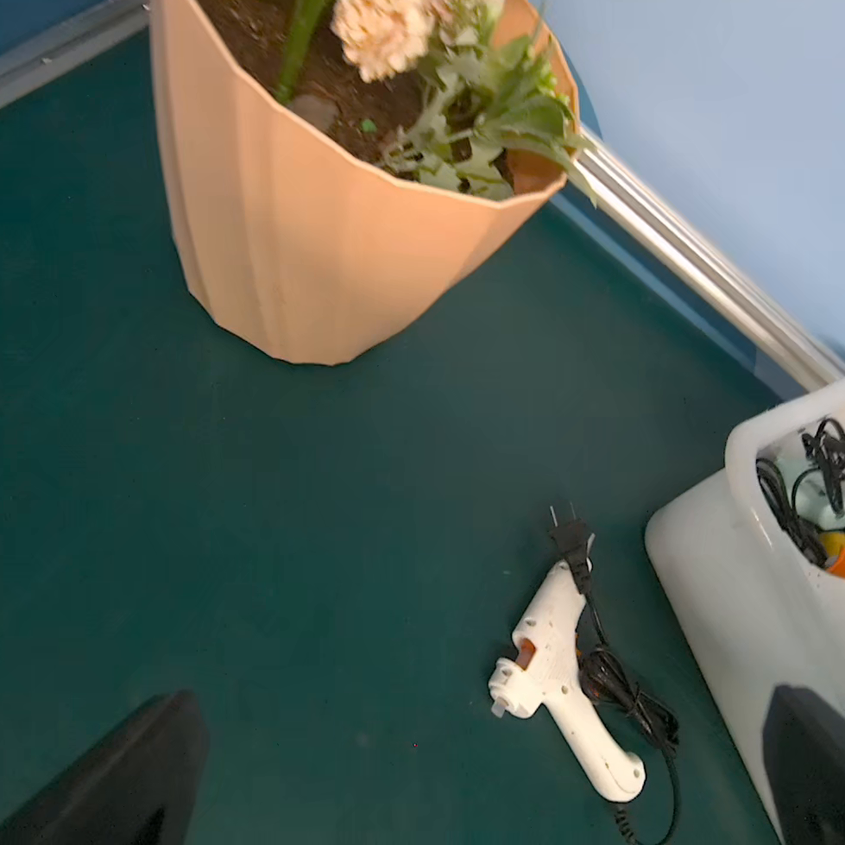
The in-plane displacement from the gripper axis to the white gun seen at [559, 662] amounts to 4.1 cm to the right and 20.8 cm down.
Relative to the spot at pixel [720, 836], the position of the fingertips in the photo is higher.
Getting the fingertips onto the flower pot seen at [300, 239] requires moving 7.6 cm to the left, 2.6 cm up and 16.8 cm forward.
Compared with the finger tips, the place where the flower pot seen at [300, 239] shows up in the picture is higher.
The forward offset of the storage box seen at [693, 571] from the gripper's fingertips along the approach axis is 22.6 cm.
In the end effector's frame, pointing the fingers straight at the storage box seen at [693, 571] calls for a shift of 13.6 cm to the right and 20.1 cm down.
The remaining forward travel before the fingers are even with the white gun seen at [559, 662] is 16.8 cm.
